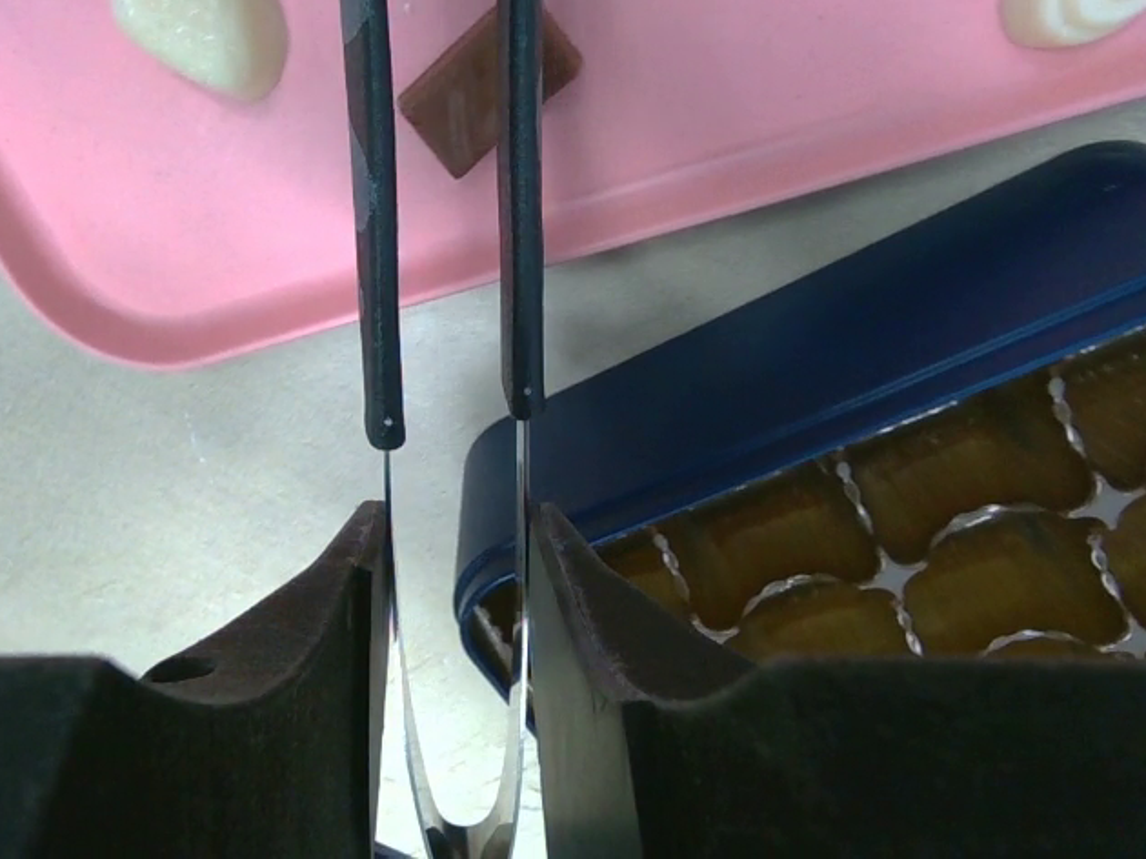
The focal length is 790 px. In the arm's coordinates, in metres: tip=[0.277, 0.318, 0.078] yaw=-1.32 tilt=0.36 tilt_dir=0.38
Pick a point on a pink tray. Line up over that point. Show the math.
Pink tray: at (157, 199)
Where the gripper would land: (476, 360)
Error right in the picture ≈ -0.076 m
Error up in the picture ≈ 0.043 m
Picture right, in the arm's axes = (cos(yaw), sin(yaw)) = (cos(-1.32), sin(-1.32)) = (0.248, -0.969)
Picture up, in the arm's axes = (-sin(yaw), cos(yaw)) = (0.969, 0.248)
Move = error right · picture right + error up · picture up = -0.076 · (0.248, -0.969) + 0.043 · (0.969, 0.248) = (0.023, 0.084) m
Goal = tip + move = (0.277, 0.318) + (0.023, 0.084) = (0.300, 0.402) m
Length of the move = √(0.023² + 0.084²) = 0.087 m
Lined up before the move (within 0.02 m)? 0.087 ≥ 0.02, so no
